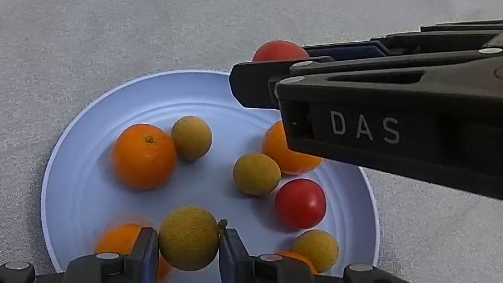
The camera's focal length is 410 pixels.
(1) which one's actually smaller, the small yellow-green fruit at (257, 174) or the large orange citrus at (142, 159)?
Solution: the small yellow-green fruit
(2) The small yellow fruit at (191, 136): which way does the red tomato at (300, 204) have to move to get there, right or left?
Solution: left
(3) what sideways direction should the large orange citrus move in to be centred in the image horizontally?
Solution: right
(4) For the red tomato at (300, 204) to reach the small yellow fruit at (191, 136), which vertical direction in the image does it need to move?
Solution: up
